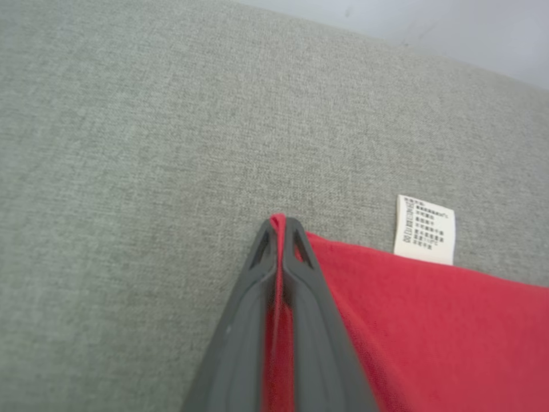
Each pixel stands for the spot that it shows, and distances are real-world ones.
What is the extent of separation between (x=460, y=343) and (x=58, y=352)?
0.397ft

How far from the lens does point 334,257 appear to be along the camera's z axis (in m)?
0.096

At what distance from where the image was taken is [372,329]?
8.8 centimetres

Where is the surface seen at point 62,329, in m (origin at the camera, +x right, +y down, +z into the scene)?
(-0.060, 0.035, 0.077)

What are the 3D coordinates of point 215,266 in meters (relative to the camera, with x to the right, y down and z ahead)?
(-0.019, 0.020, 0.090)

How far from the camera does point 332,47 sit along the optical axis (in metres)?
0.153

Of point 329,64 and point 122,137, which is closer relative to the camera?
point 122,137

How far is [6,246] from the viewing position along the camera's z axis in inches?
3.29

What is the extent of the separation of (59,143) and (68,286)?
5.4 centimetres

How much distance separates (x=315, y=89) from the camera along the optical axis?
133 mm

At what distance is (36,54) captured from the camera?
0.117 meters

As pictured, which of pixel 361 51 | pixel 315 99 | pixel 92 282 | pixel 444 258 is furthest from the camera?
pixel 361 51

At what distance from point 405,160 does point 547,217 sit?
7.2 cm

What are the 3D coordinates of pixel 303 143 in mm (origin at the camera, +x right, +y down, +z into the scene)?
(12, -27, 117)

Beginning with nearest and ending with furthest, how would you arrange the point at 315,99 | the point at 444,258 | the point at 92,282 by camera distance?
the point at 92,282 → the point at 444,258 → the point at 315,99

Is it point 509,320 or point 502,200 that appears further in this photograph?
point 502,200

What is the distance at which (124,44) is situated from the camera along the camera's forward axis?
12.8 centimetres

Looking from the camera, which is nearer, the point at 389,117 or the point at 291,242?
the point at 291,242

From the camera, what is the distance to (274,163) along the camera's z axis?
110mm

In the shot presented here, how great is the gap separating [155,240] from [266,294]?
4.3 centimetres

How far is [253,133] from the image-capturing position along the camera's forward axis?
115 millimetres

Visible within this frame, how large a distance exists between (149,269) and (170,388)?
3.4cm

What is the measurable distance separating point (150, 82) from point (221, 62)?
35 millimetres
